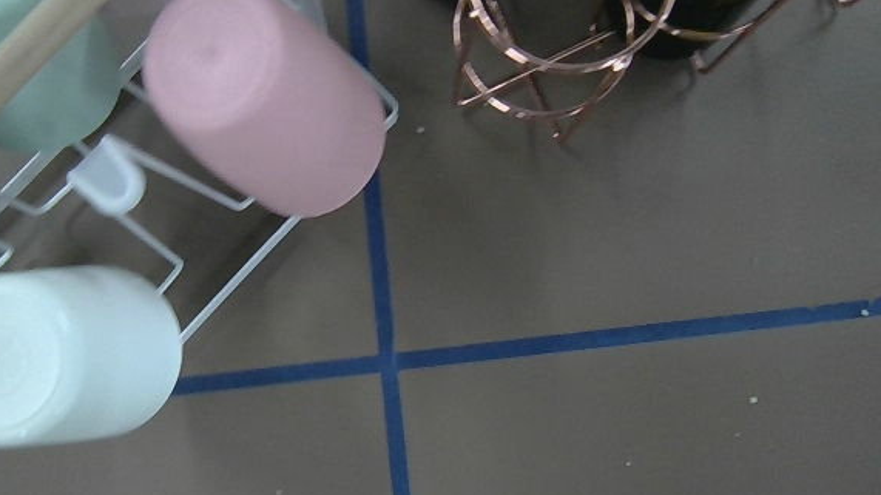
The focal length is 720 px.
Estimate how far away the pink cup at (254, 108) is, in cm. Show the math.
True size ≈ 7.0 cm
Opposite edges: (204, 166), (322, 31)
Size in the image = √((322 - 204)² + (166 - 31)²) = 179 px
Depth = focal length · true size / size in the image = 720 · 7.0 / 179 = 28.2 cm
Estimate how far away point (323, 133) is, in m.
0.291
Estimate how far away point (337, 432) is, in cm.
39.9
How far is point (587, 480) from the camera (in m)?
0.394
